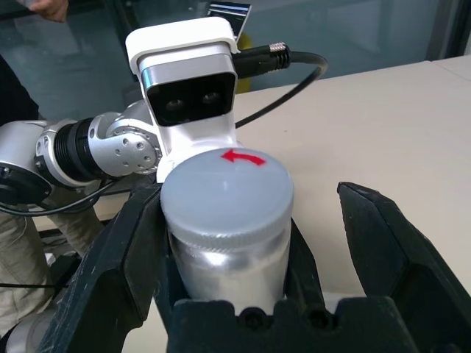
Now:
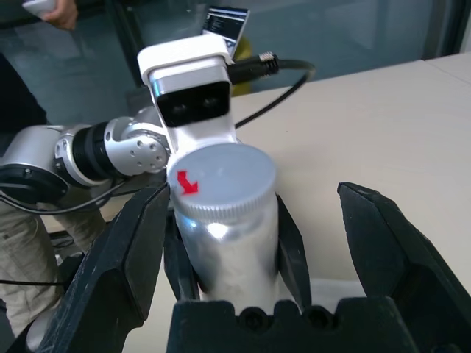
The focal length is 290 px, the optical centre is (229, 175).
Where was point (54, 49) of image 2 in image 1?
[51, 44]
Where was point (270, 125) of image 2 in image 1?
[270, 124]
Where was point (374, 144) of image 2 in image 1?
[379, 145]
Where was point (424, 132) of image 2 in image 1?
[431, 133]
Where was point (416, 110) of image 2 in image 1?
[423, 111]
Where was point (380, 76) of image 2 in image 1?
[385, 76]
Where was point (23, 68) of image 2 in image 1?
[19, 62]
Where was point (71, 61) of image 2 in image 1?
[68, 56]
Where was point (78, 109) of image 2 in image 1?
[75, 105]
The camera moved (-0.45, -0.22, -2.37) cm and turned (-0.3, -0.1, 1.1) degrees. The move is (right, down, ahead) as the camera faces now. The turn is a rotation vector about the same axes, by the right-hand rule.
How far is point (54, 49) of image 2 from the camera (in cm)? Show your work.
Same point in image 1: (51, 44)
Lens distortion: small
With the camera's turn undone = (51, 44) rotated by (0.3, 0.1, -1.1) degrees = (49, 46)
Shift in x = 49 - 54 = -5 px, too small to triangulate
Depth: about 116.2 cm
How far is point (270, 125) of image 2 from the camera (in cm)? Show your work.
Same point in image 1: (270, 124)
Lens distortion: small
With the camera's turn undone = (270, 124) rotated by (0.3, 0.1, -1.1) degrees = (270, 122)
Shift in y = 122 - 125 = -3 px, too small to triangulate
Depth: about 58.2 cm
